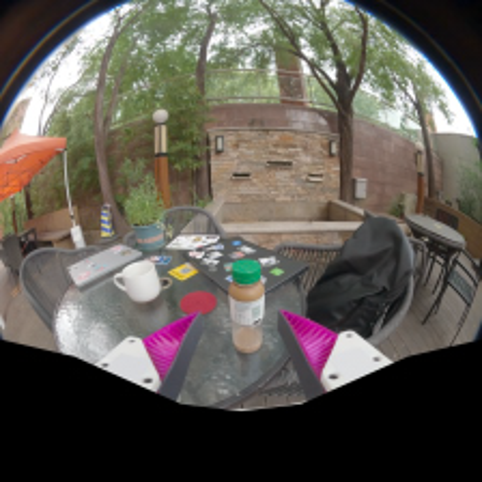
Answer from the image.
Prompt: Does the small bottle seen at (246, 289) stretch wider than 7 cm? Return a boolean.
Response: False

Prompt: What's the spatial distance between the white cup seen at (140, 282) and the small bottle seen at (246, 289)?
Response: About 27.5 cm.

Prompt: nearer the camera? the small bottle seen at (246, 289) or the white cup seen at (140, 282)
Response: The small bottle.

